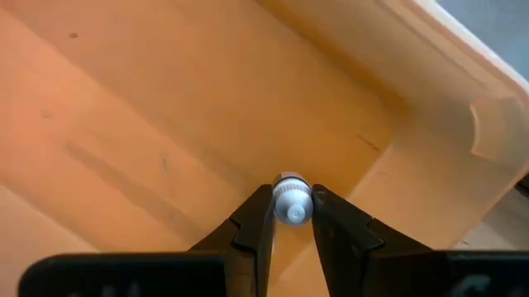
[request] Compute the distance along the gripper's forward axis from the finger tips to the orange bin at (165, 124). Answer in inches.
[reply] 1.8 inches
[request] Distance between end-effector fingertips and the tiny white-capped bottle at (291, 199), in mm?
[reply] 12 millimeters
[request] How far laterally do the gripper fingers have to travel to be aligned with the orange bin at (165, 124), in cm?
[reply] 6.7 centimeters left
